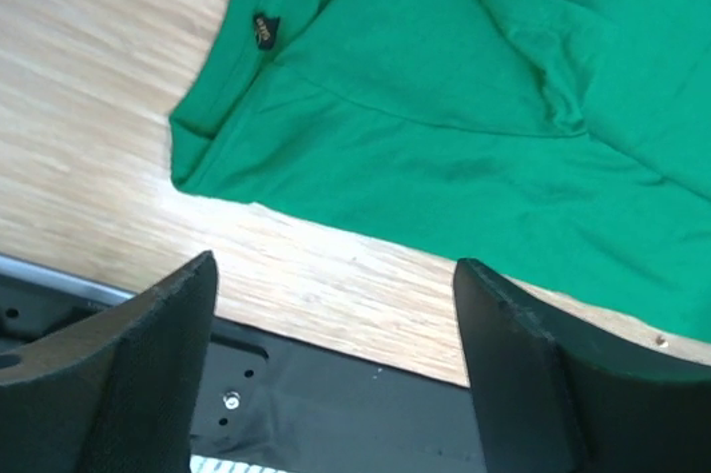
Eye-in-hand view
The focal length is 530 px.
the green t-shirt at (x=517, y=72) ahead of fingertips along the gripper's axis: 186 mm
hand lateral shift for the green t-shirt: 108 mm to the right
